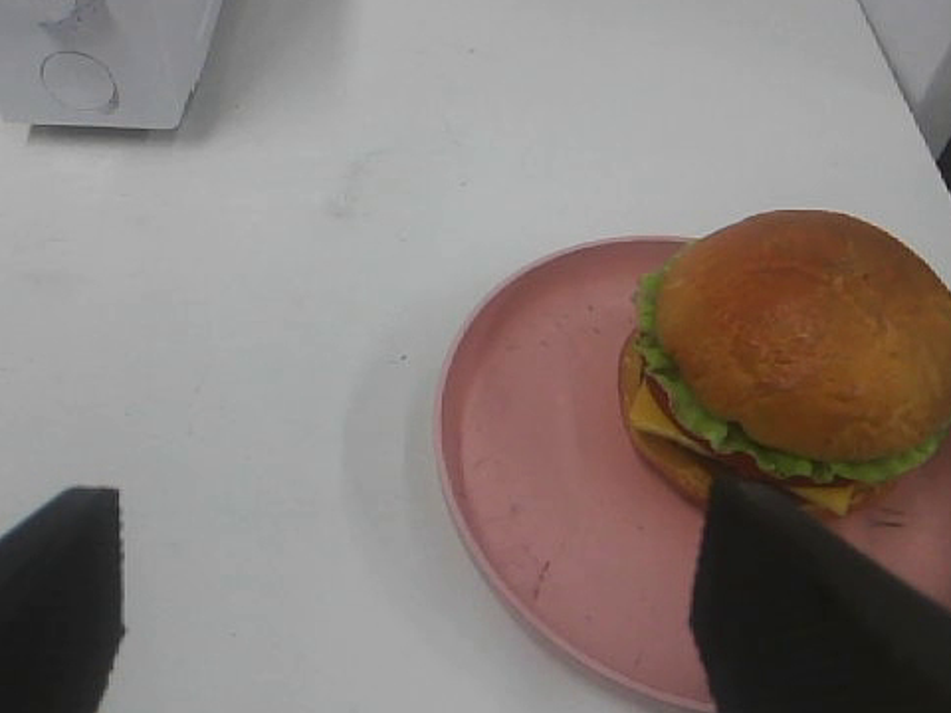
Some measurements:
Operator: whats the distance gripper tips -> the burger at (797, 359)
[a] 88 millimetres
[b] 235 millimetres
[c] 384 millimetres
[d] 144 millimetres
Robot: b
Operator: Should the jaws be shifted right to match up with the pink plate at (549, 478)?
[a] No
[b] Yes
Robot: b
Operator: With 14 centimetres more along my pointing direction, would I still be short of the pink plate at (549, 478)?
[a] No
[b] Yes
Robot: b
